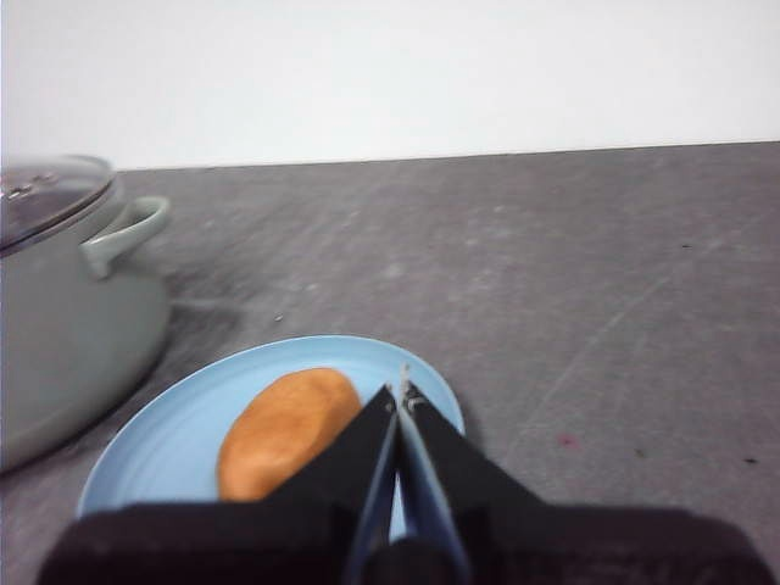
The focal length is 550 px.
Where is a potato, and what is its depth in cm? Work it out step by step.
Position in the image: (287, 432)
Edge pixels: (217, 482), (346, 377)
Size in pixels = sqrt((346 - 217)^2 + (482 - 377)^2) = 166 px
Real size ≈ 8.2 cm
Depth = focal length * real size / size in pixels = 550 * 8.2 / 166 = 27.2 cm
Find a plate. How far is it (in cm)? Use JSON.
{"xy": [172, 440], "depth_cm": 33.1}
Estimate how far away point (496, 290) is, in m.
0.453
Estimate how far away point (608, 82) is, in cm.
68.2
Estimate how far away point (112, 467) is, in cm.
30.3
